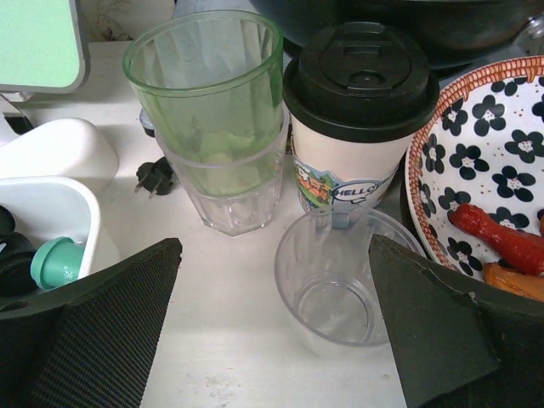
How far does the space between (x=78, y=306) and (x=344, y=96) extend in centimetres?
14.0

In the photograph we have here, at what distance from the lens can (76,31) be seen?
0.272m

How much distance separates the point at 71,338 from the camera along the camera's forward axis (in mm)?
73

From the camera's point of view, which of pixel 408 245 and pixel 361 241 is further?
pixel 361 241

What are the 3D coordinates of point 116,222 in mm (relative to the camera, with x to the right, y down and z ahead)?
(-127, 13, 269)

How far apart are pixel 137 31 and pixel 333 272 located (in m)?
0.436

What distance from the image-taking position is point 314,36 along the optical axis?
19.4 centimetres

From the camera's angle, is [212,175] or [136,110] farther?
[136,110]

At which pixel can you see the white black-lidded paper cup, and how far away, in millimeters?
(357,127), 167 millimeters

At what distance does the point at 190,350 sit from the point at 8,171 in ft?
0.634

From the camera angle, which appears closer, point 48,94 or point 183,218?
point 183,218

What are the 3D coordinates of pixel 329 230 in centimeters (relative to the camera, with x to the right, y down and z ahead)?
(3.4, 1.5, 20.5)

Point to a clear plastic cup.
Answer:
(340,285)

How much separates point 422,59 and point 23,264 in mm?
272

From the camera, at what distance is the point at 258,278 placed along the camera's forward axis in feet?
0.778

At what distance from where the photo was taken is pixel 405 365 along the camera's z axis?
110 millimetres

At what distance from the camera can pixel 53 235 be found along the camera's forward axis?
0.245 metres

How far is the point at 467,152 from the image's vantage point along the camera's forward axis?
0.242 meters

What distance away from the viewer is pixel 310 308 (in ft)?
0.731
